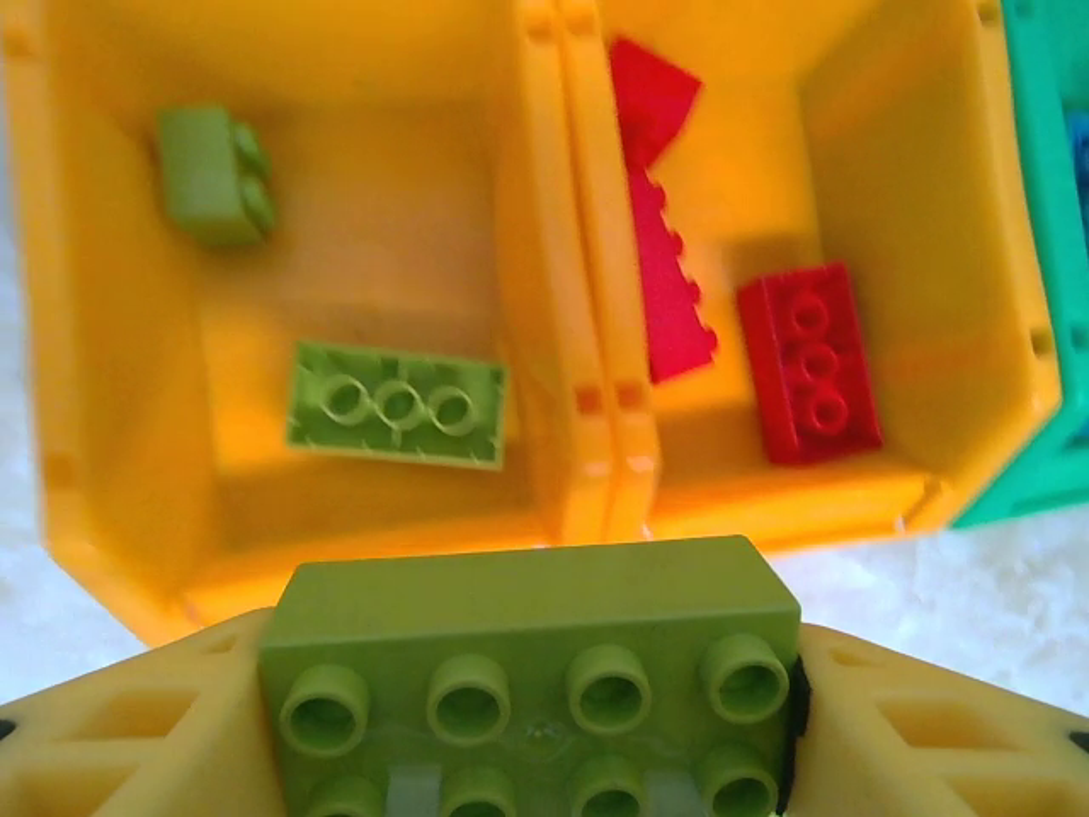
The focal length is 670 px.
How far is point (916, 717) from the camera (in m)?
0.067
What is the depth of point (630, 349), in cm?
15.5
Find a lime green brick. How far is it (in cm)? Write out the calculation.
Position in the image: (569, 679)
Opposite edges: (262, 677), (788, 677)
Size in the image = 788 - 262 = 526 px
Real size: about 6.0 cm
Depth = focal length * real size / size in the image = 670 * 6.0 / 526 = 7.6 cm
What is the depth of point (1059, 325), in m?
0.173
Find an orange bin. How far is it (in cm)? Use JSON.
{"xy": [848, 137], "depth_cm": 22.5}
